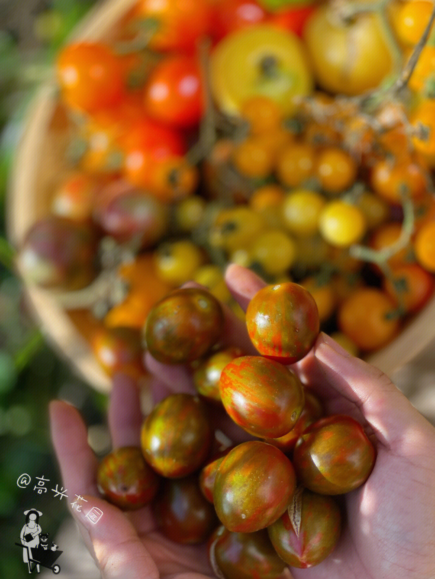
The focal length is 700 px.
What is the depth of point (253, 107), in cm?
34.0
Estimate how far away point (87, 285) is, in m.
0.35
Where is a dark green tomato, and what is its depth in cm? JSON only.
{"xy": [252, 487], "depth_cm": 22.9}
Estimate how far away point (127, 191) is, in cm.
34.3
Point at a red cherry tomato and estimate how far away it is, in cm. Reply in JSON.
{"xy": [282, 322], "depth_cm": 24.1}
